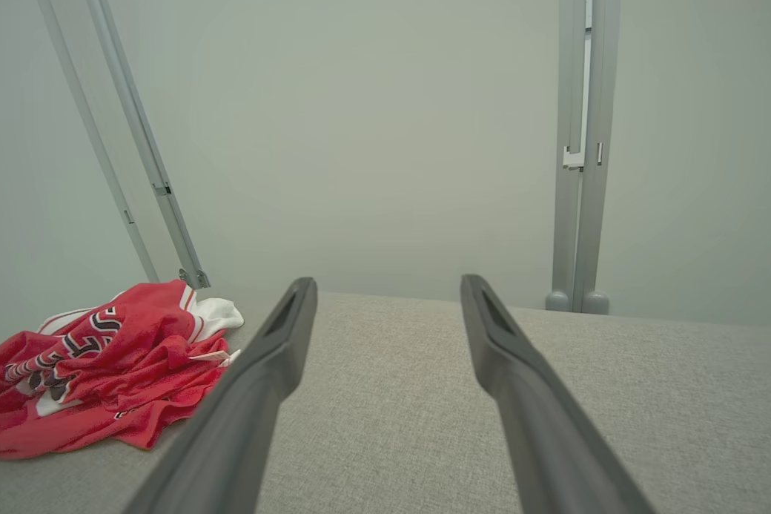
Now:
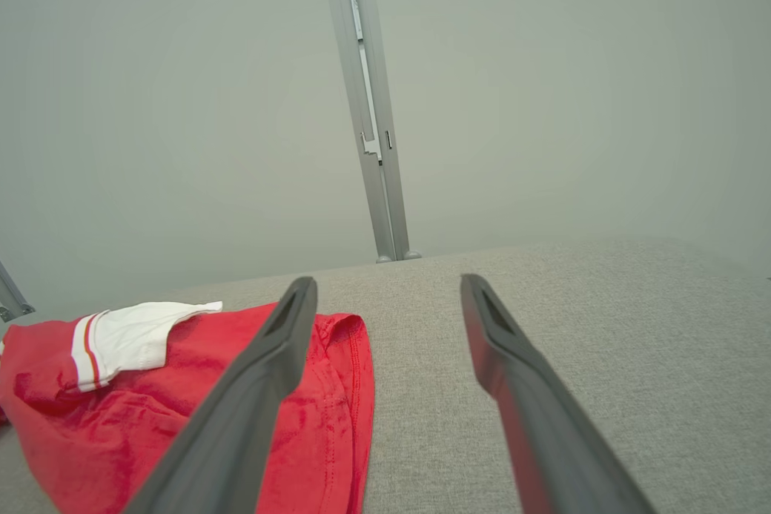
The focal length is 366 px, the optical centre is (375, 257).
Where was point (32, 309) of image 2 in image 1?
[204, 275]
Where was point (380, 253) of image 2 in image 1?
[555, 287]
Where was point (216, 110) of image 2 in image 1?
[398, 108]
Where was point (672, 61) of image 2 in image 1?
out of view
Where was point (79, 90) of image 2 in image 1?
[273, 81]
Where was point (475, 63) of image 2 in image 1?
[751, 63]
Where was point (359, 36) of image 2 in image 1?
[588, 24]
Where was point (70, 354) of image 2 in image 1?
hidden
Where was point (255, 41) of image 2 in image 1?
[456, 32]
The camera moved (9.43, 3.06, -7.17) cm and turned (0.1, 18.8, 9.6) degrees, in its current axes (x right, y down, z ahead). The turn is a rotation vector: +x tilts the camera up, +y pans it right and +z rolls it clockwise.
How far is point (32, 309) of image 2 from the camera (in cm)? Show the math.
In image 1: (204, 275)
Lens distortion: too large to triangulate
Depth ≈ 94.9 cm
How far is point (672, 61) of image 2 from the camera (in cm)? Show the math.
In image 1: out of view, so can't triangulate
Depth ≈ 62.8 cm
